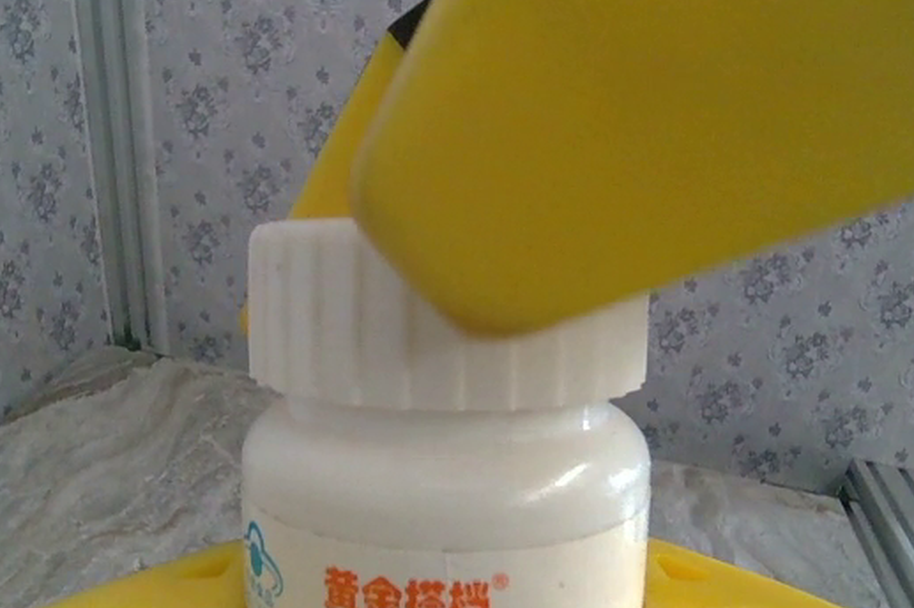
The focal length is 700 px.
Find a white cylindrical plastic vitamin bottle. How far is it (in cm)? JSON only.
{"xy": [446, 483], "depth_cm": 5.8}
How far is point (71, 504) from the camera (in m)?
0.50
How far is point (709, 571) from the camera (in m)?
0.08
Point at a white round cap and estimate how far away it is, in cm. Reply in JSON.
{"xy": [340, 333], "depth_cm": 5.8}
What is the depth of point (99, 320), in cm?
69.5
